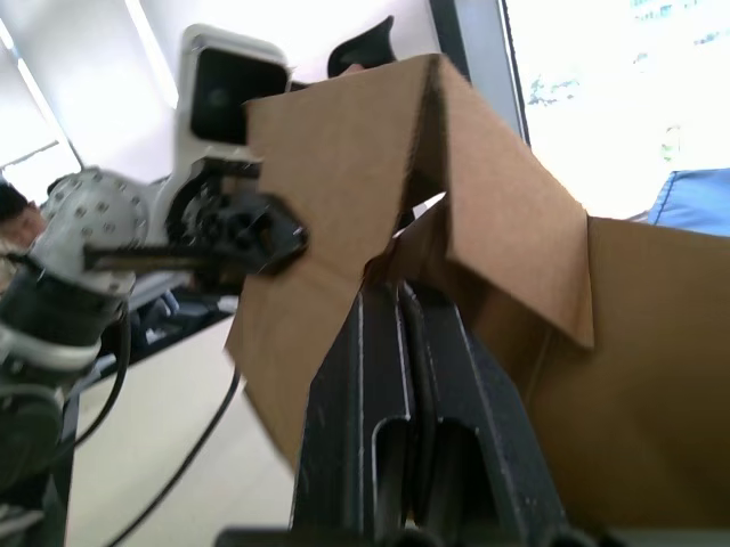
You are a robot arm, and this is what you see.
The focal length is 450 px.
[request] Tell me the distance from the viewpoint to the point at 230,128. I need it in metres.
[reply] 0.191 metres
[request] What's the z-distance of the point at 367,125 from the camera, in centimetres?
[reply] 10.2 centimetres
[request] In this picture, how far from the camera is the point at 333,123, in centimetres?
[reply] 11.7 centimetres
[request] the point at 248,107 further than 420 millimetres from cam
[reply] no
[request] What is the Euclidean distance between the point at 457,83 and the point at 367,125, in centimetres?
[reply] 2.3 centimetres
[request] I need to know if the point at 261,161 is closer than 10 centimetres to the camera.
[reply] no
